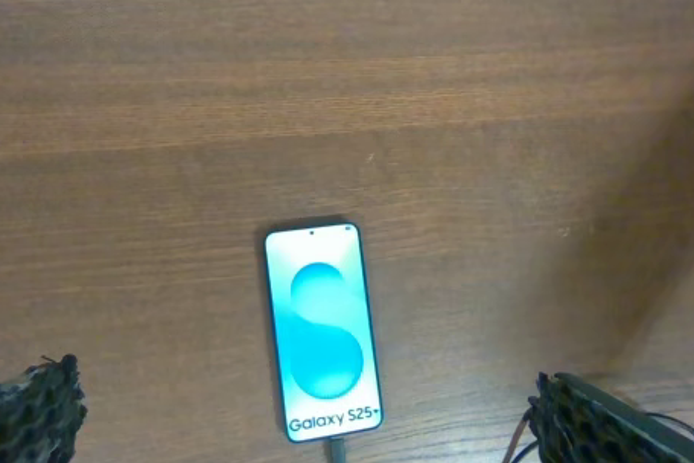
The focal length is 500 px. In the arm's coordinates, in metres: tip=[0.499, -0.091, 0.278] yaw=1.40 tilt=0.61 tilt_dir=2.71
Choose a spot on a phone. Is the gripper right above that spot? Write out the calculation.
Phone: at (312, 255)
Where the gripper would land: (246, 313)
Offset right in the picture ≈ 0.048 m
Offset up in the picture ≈ 0.045 m
Picture right, in the arm's axes = (cos(yaw), sin(yaw)) = (cos(1.40), sin(1.40)) = (0.170, 0.985)
Picture up, in the arm's axes = (-sin(yaw), cos(yaw)) = (-0.985, 0.170)
Move = offset right × picture right + offset up × picture up = 0.048 × (0.170, 0.985) + 0.045 × (-0.985, 0.170) = (-0.036, 0.055) m
Goal = tip + move = (0.499, -0.091) + (-0.036, 0.055) = (0.463, -0.036) m
Length of the move = √((-0.036)² + 0.055²) = 0.066 m
Lined up (within 0.02 m)? 0.066 ≥ 0.02, so no
